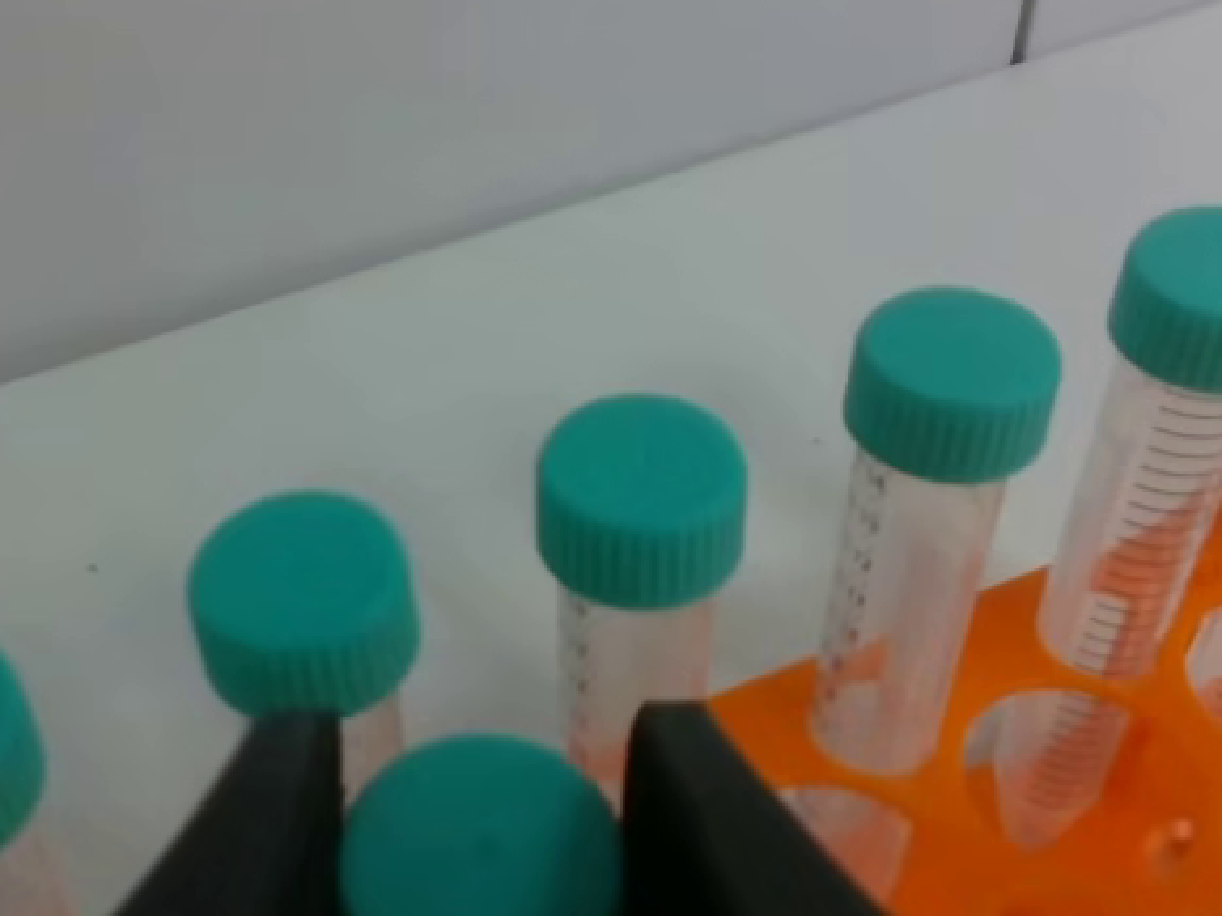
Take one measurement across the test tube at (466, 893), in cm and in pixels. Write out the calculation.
Physical size: about 1.9 cm
Endpoints: (341, 893), (621, 893)
Apparent size = 621 - 341 = 280 px
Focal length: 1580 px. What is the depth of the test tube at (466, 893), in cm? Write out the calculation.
Depth = focal length * physical size / apparent size = 1580 * 1.9 / 280 = 10.7 cm
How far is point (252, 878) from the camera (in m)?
0.094
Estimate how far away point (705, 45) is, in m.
0.407
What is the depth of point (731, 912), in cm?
9.0
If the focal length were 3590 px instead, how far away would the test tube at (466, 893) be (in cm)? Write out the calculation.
Depth = focal length * physical size / apparent size = 3590 * 1.9 / 280 = 24.4 cm
